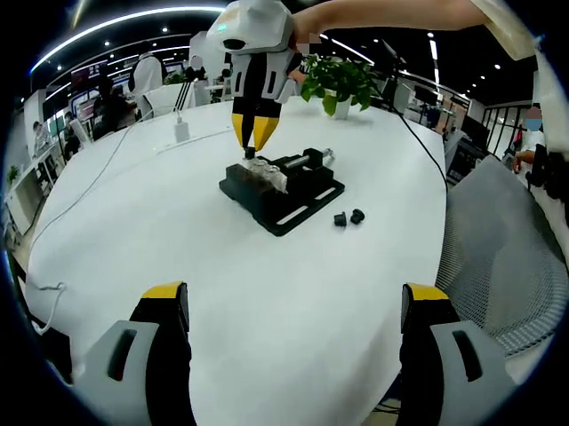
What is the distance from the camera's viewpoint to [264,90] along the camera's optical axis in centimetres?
18.2

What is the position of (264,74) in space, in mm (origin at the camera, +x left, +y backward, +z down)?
(32, -184, -158)

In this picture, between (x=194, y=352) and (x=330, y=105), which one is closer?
(x=194, y=352)

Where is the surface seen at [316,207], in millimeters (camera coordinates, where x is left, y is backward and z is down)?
(-33, -248, 2)

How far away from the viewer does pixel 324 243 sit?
0.205 m

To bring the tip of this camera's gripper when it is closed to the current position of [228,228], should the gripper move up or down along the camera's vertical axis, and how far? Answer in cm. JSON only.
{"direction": "up", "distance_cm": 3.2}

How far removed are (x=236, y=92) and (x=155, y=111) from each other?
938 millimetres

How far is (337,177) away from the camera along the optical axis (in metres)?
0.329

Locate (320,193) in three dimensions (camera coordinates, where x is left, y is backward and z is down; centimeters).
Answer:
(-4.3, -27.8, -1.8)

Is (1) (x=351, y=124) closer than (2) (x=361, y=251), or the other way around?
(2) (x=361, y=251)

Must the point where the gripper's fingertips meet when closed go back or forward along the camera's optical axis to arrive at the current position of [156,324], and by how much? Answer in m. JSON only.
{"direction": "back", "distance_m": 0.064}

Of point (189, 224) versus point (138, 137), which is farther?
point (138, 137)

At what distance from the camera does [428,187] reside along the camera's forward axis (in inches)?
13.78

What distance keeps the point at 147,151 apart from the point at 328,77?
70.4 centimetres

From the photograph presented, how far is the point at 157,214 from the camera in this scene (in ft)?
0.692

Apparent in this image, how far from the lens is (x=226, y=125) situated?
54.2cm

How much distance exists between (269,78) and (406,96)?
5445 mm

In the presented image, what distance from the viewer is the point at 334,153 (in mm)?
413

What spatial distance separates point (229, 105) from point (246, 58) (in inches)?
33.42

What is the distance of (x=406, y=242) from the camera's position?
213 millimetres

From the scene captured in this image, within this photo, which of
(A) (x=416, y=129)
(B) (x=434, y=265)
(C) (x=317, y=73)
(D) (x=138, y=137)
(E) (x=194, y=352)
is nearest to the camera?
(E) (x=194, y=352)

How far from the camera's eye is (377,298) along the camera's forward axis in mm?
153

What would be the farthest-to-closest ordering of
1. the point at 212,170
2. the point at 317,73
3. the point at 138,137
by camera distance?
1. the point at 317,73
2. the point at 138,137
3. the point at 212,170

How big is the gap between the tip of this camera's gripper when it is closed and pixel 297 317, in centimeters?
4.1

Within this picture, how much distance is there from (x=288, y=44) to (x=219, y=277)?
0.815ft

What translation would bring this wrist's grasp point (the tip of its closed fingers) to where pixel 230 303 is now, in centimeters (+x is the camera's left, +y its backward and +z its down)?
(5.6, -2.5, 2.6)

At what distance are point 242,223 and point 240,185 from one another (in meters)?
0.044
